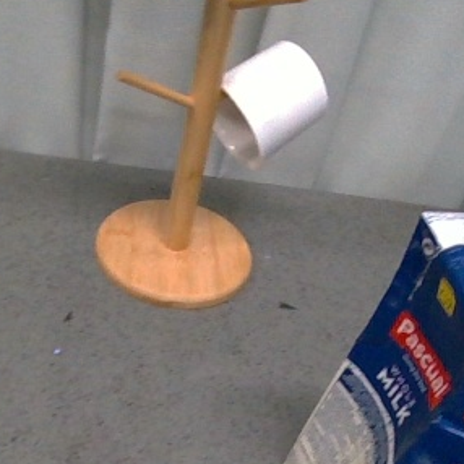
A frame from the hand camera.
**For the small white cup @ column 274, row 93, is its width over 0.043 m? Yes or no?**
yes

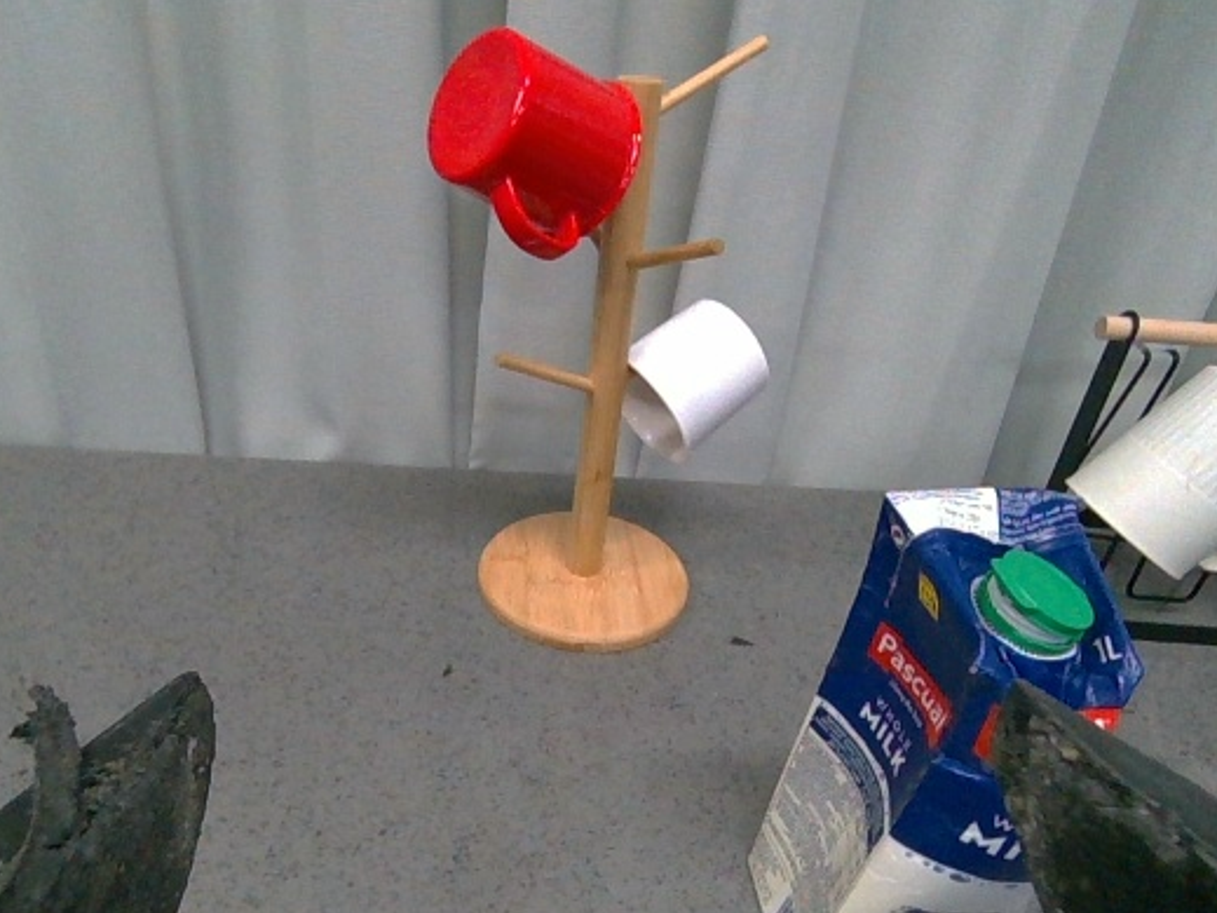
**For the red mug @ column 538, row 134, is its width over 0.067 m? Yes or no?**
yes

